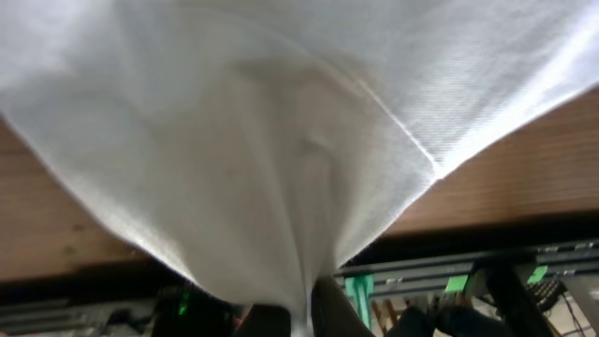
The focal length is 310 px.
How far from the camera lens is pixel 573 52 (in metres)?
0.141

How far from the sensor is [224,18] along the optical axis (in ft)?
0.422

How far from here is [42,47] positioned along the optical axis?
126 millimetres

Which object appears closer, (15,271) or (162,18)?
(162,18)

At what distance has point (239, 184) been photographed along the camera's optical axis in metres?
0.158

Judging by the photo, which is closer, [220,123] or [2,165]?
[220,123]

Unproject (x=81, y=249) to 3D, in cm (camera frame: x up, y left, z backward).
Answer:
(-6.2, 17.0, -23.2)

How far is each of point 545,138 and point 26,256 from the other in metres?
0.373

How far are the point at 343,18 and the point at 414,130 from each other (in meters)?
0.072

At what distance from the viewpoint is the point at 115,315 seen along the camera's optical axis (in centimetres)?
7.6

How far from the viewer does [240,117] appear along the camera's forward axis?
0.149 m

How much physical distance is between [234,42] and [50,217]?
0.184 meters

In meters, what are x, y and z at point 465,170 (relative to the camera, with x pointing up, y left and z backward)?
(-0.001, -0.105, -0.193)

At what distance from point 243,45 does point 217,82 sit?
0.069 feet

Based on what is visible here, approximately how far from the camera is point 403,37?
137 millimetres

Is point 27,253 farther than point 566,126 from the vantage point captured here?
Yes

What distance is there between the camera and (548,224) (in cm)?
23.0
